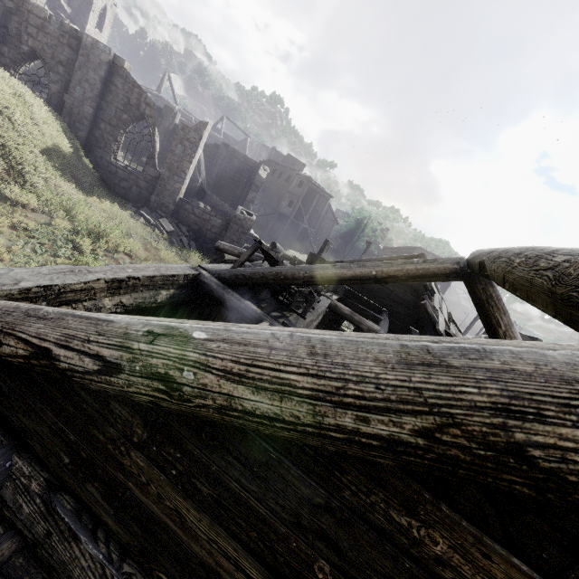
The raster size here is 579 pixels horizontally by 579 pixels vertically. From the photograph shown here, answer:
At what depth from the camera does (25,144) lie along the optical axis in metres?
11.2

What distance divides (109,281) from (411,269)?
4.95 metres

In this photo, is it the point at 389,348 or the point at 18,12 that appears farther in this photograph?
the point at 18,12

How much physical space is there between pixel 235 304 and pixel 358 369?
5.48 meters

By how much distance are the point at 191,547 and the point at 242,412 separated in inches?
44.4

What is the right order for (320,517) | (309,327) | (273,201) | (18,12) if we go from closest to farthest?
(320,517)
(309,327)
(18,12)
(273,201)

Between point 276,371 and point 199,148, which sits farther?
point 199,148

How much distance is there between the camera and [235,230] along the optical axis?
18.5m

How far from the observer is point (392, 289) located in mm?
14258

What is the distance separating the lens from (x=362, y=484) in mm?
1103

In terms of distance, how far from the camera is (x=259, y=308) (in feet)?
20.6

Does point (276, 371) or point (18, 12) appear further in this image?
point (18, 12)

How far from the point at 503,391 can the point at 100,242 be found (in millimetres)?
13192

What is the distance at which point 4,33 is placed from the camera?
552 inches

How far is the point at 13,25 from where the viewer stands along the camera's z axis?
14.0 meters

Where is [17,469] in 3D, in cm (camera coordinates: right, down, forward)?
(-180, 120, 192)

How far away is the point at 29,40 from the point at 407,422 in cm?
2260

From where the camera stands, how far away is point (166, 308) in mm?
6375

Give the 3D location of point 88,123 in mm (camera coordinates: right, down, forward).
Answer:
(-10745, -8861, 15453)

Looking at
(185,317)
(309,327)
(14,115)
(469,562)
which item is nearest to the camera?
(469,562)

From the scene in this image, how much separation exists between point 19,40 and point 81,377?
21733 mm

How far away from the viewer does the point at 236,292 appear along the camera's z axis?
6.39 metres

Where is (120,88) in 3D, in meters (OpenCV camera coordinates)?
(-8.96, -10.69, 15.38)
